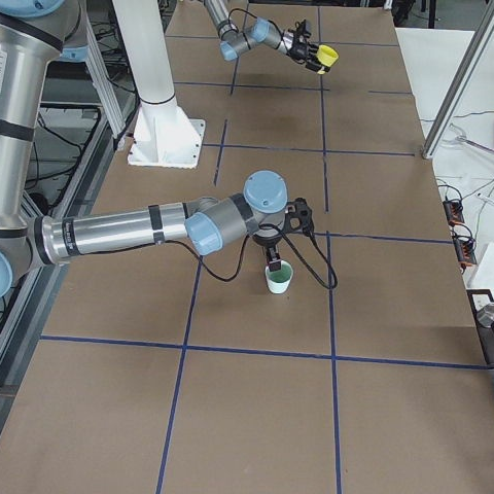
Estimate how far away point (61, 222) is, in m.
0.729
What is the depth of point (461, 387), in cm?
96.4
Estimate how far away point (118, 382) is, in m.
0.973
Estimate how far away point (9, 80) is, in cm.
53.6
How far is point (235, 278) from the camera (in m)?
1.142
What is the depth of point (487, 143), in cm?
164.6
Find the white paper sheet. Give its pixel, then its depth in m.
(491, 272), 1.262 m
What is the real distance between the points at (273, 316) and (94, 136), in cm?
212.9
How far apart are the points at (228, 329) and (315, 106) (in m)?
1.057
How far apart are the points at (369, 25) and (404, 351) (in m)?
1.802
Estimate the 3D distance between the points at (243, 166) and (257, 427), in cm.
88.7
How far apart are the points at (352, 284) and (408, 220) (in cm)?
32.8
